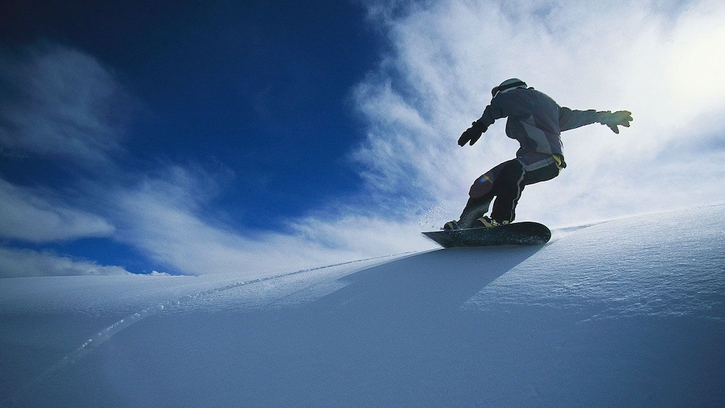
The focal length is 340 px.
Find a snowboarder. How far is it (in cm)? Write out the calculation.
Pixel: (531, 154)
Edge pixels: (455, 229), (559, 106)
Size in pixels = √((559 - 455)² + (229 - 106)²) = 161 px
True size ≈ 153.7 cm
Depth = focal length · true size / size in pixels = 340 · 153.7 / 161 = 324.6 cm
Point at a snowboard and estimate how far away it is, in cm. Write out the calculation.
Pixel: (494, 235)
Edge pixels: (425, 235), (550, 232)
Size in pixels = √((550 - 425)² + (235 - 232)²) = 125 px
True size ≈ 103.3 cm
Depth = focal length · true size / size in pixels = 340 · 103.3 / 125 = 281.0 cm
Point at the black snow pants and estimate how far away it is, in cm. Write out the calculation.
Pixel: (505, 188)
Edge pixels: (458, 222), (562, 160)
Size in pixels = √((562 - 458)² + (222 - 160)²) = 121 px
True size ≈ 112.0 cm
Depth = focal length · true size / size in pixels = 340 · 112.0 / 121 = 314.7 cm
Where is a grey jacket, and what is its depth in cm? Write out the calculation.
Pixel: (534, 121)
Edge pixels: (484, 111), (593, 123)
Size in pixels = √((593 - 484)² + (123 - 111)²) = 110 px
True size ≈ 107.0 cm
Depth = focal length · true size / size in pixels = 340 · 107.0 / 110 = 330.7 cm
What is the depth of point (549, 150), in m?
3.205
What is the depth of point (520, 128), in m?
3.287
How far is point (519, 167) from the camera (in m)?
3.130
